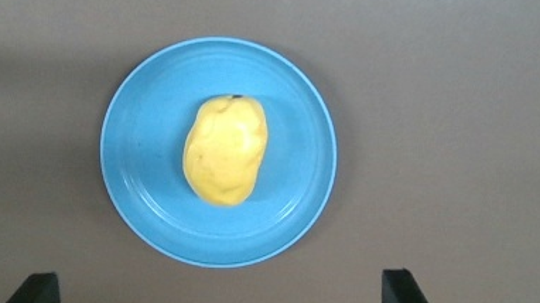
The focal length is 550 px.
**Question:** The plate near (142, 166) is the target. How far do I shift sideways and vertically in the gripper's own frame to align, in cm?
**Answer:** 8.7 centimetres to the left; 4.8 centimetres down

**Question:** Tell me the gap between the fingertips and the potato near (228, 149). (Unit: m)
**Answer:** 0.261 metres

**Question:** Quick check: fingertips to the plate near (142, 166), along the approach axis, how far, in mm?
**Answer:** 308 millimetres

